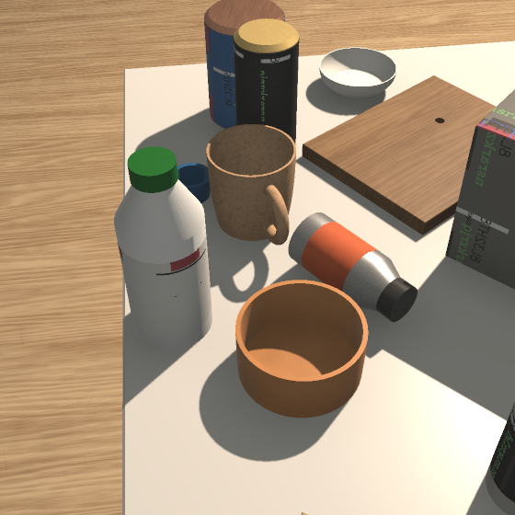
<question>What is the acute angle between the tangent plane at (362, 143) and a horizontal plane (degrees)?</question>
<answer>0 deg</answer>
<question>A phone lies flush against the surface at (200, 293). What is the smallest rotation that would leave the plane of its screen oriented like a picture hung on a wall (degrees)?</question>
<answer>0 deg</answer>
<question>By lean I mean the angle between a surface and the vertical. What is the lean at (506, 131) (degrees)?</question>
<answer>89 deg</answer>
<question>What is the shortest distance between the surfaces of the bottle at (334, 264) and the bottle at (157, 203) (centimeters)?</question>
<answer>7 cm</answer>
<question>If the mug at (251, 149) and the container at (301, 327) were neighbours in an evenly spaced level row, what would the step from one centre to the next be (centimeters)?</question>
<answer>16 cm</answer>
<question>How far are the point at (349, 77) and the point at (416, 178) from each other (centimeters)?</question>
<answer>19 cm</answer>
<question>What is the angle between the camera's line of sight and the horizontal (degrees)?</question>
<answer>44 deg</answer>
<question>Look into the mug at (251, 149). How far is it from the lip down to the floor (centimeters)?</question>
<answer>6 cm</answer>
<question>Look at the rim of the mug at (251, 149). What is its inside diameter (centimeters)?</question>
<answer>7 cm</answer>
